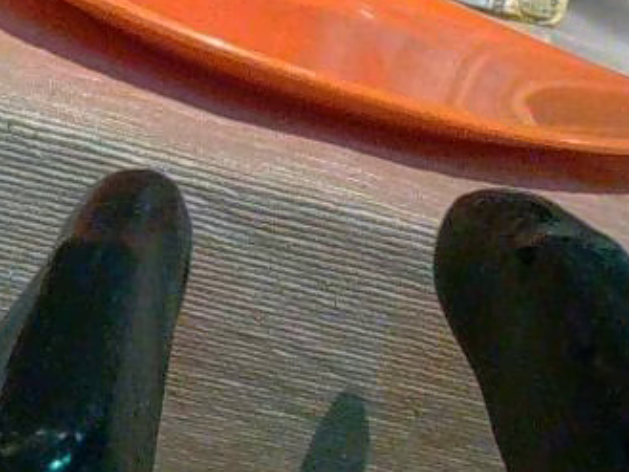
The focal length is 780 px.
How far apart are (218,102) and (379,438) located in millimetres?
75

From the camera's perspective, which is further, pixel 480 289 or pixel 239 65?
pixel 239 65

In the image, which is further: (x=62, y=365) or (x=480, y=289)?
(x=480, y=289)

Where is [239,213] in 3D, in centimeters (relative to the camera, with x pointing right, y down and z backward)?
(-1.3, -0.4, -13.3)

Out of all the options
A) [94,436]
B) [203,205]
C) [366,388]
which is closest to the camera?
[94,436]

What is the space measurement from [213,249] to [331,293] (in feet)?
0.075

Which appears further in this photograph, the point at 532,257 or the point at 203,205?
the point at 203,205

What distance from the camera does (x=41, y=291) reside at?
71mm

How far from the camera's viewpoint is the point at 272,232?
0.135 metres

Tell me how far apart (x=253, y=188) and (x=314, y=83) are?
24 millimetres

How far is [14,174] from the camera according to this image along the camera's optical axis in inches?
5.01

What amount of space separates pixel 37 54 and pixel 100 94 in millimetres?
21

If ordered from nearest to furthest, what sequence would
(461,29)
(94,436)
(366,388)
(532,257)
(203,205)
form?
(94,436) < (532,257) < (203,205) < (366,388) < (461,29)

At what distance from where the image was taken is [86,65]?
15.2 cm

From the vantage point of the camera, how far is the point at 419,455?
163 mm

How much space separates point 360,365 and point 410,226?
0.097ft

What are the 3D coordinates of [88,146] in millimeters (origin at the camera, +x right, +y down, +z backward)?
(-38, -15, -127)

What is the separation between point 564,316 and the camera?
7.5 centimetres

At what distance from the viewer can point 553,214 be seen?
89 millimetres

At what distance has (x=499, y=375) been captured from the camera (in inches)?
3.60

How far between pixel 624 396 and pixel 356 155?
9.4cm

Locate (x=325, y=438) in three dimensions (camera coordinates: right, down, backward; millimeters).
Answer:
(2, 40, -160)

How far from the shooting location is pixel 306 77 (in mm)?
141
